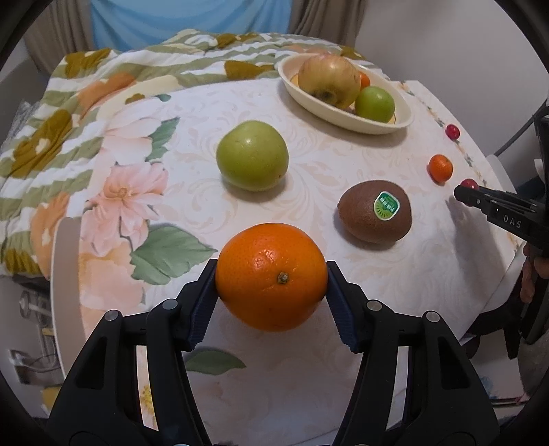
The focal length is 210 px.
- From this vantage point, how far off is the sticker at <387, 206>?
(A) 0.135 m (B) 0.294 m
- A
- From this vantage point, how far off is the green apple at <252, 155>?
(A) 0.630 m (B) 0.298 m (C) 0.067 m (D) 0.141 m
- D
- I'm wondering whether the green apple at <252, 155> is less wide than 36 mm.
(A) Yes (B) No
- B
